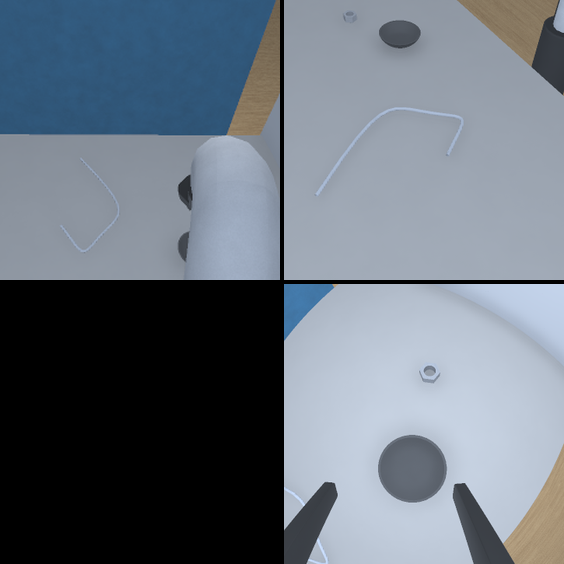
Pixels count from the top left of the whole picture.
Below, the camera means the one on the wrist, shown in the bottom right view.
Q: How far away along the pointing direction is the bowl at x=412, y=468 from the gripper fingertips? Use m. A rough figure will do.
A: 0.11 m
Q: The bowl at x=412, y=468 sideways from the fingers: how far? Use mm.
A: Right 15 mm
